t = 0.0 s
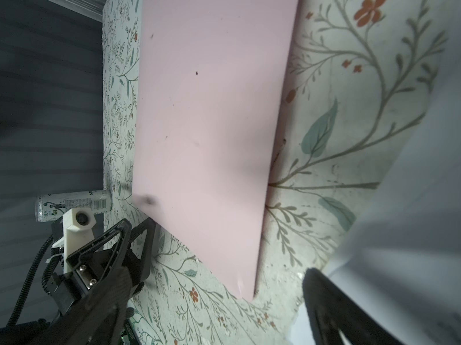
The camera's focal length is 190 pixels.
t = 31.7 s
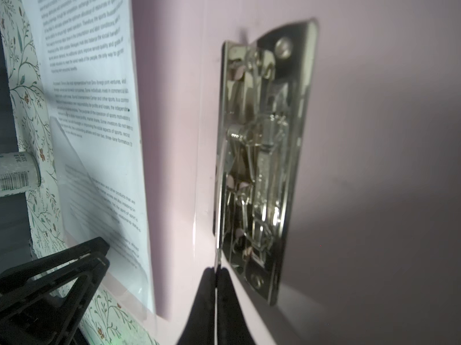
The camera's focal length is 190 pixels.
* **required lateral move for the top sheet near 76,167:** left
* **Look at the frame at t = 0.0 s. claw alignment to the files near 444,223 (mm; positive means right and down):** (+91, -34)
